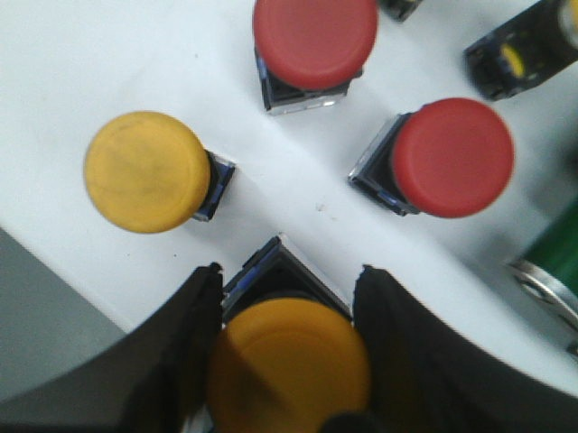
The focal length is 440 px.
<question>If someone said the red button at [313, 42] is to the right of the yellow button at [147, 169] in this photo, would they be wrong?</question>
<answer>no</answer>
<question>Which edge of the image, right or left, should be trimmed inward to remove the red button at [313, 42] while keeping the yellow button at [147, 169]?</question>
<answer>right</answer>
